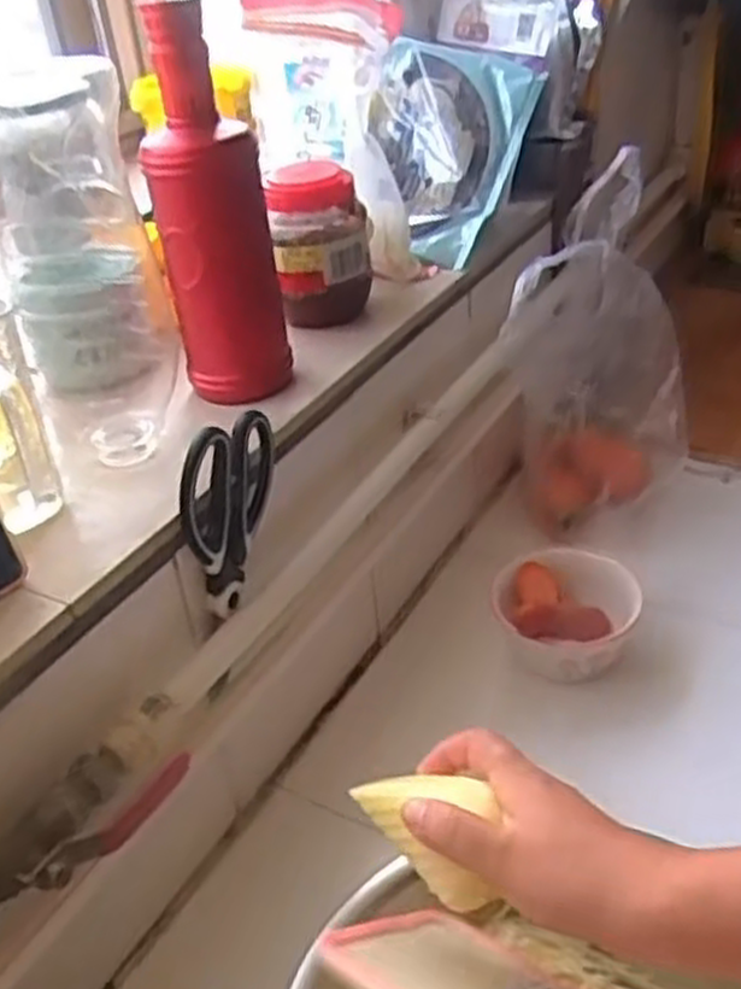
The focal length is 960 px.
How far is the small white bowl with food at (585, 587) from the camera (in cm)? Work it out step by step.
Endpoints: (491, 605), (643, 605)
Real size ≈ 11.9 cm
Apparent size = 643 - 491 = 152 px
Depth = focal length · real size / apparent size = 960 · 11.9 / 152 = 75.2 cm
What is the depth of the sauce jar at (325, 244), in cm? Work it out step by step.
Endpoints: (309, 160), (334, 326)
Real size ≈ 12.9 cm
Apparent size = √((334 - 309)² + (326 - 160)²) = 168 px
Depth = focal length · real size / apparent size = 960 · 12.9 / 168 = 73.7 cm
